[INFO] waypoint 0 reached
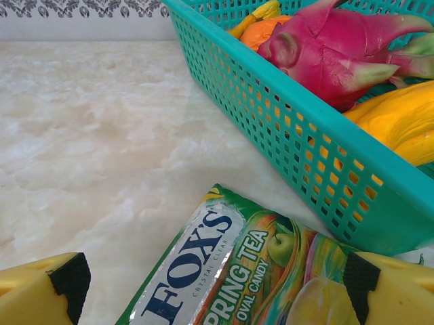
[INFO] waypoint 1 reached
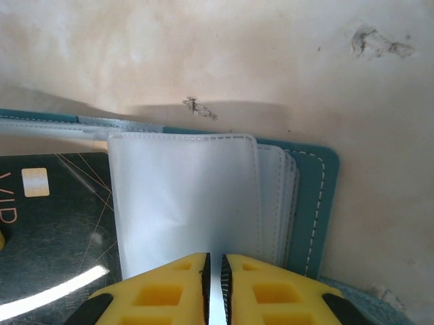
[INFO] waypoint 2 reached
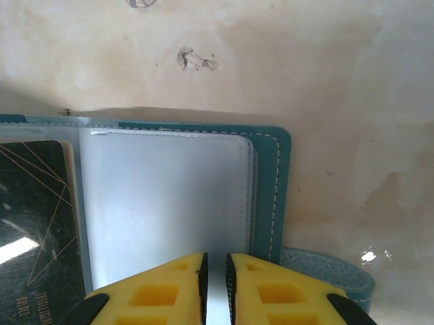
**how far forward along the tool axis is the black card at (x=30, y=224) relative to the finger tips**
9 millimetres

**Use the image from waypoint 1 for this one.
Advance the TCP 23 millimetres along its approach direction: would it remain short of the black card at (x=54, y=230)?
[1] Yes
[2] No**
[2]

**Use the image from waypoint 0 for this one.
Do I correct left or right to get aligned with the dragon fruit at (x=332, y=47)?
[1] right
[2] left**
[1]

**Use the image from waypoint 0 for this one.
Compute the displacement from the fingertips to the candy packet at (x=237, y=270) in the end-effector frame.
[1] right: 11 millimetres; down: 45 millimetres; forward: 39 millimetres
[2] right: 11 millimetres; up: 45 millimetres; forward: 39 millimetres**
[1]

